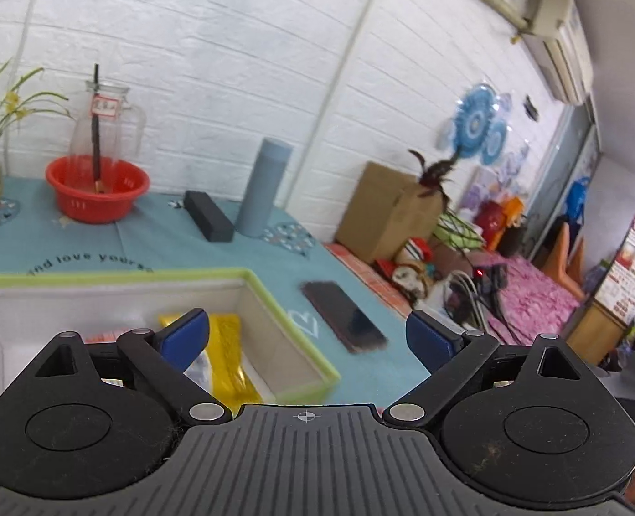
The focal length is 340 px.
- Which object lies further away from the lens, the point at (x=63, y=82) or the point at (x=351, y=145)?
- The point at (x=351, y=145).
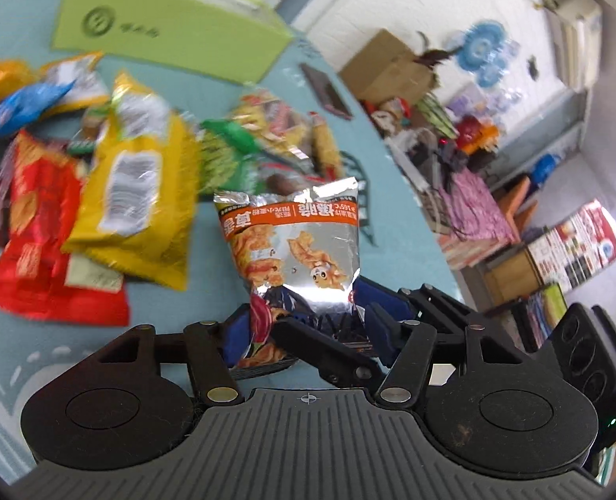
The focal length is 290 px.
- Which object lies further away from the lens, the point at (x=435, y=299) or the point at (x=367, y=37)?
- The point at (x=367, y=37).
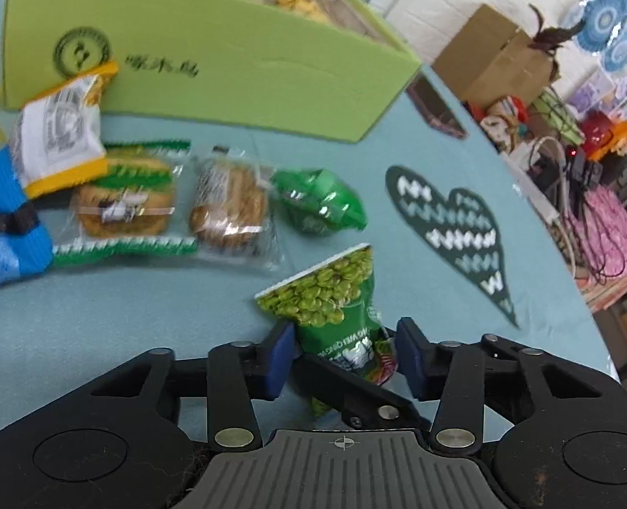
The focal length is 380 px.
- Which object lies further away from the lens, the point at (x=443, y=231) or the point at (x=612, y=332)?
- The point at (x=612, y=332).
